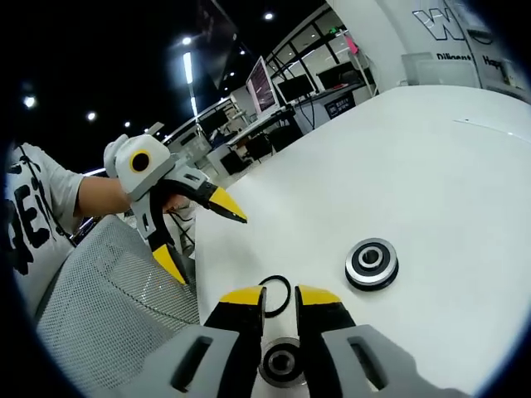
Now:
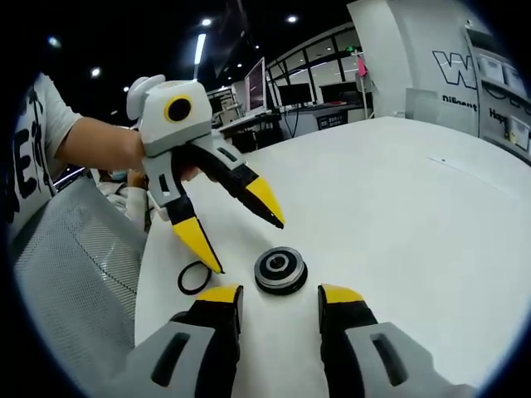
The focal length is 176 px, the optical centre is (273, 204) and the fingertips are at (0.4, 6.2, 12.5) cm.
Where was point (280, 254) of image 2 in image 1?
[371, 247]
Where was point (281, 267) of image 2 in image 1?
[375, 262]
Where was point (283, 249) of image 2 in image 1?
[374, 240]
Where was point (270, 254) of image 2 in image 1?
[362, 247]
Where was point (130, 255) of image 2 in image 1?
[171, 283]
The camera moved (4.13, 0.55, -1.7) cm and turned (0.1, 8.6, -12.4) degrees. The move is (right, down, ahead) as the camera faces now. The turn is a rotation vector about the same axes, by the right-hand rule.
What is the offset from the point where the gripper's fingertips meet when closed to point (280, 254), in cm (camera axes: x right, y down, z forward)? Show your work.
Same point in image 1: (371, 247)
Lens distortion: too large to triangulate
Estimated depth: about 14.6 cm
Right of the camera: about 0.6 cm
Down from the camera: about 4.3 cm
Offset = (right, down, depth) - fingertips = (0.6, 4.3, 14.6) - (0.4, 6.2, 12.5) = (0.2, -1.9, 2.1) cm
Between the fingers? no
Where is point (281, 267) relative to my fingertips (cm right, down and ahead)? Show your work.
Same point in image 1: (375, 262)
Lens distortion: too large to triangulate
Estimated depth: about 13.4 cm
Right of the camera: about 0.7 cm
Down from the camera: about 5.0 cm
Offset = (right, down, depth) - fingertips = (0.7, 5.0, 13.4) - (0.4, 6.2, 12.5) = (0.3, -1.2, 0.9) cm
Between the fingers? maybe
